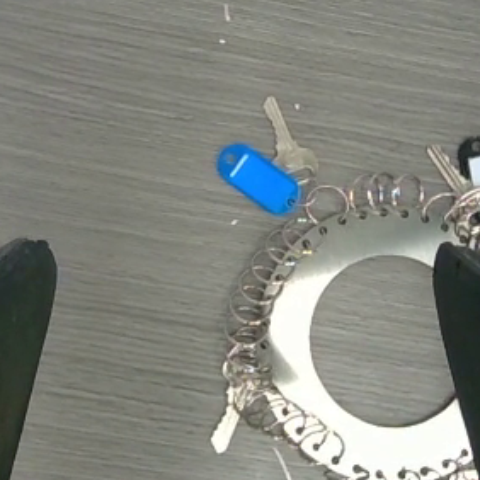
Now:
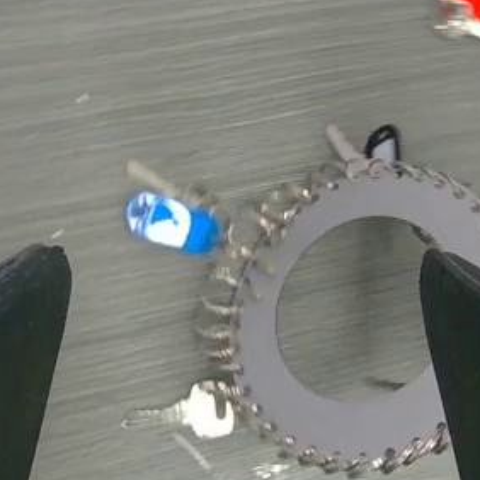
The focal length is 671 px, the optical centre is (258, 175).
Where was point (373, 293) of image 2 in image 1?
out of view
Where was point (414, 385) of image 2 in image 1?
out of view
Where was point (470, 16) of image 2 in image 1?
out of view
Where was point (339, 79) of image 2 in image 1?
out of view
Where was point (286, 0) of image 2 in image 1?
out of view
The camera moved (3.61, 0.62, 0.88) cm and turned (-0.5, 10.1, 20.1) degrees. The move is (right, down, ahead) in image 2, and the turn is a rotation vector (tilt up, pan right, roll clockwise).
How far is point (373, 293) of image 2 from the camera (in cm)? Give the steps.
Same point in image 1: out of view, so can't triangulate
Depth by eye ≈ 35.1 cm
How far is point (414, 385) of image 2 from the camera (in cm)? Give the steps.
Same point in image 1: out of view, so can't triangulate
Depth by eye ≈ 27.5 cm
